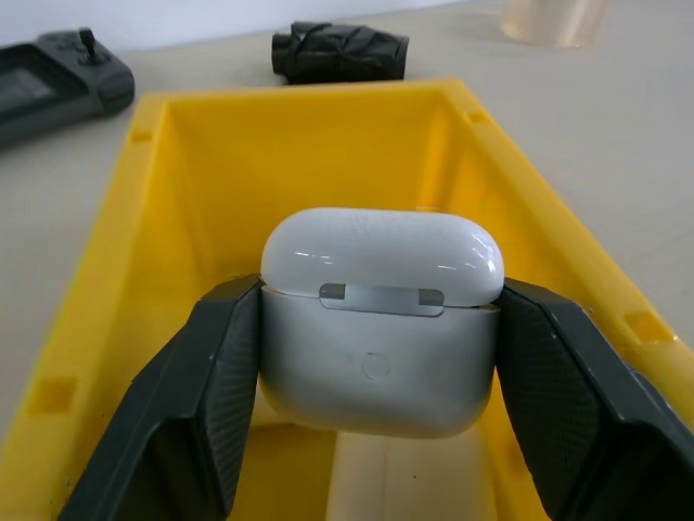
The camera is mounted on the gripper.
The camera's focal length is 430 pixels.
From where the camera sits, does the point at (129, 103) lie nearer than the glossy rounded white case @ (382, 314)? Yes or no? no
